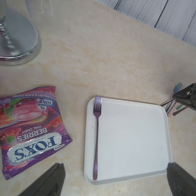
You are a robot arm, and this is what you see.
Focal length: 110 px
How far should I advance the hand so its fingertips are level with the fork @ (96, 132)? Measure in inches. Answer in a sentence. That'd be 7.0 inches.
Need to know: does aligning with the tray @ (134, 135) require a leftward move of the jaws? Reply YES or NO. NO
Question for the scene: gripper goes 10 inches ahead in its facing direction — is the tray @ (134, 135) still beyond it? Reply YES or NO. NO
how much to nudge the hand left or right for the fork @ (96, 132)
Measure in inches. Tell me briefly. 1.6 inches to the left.
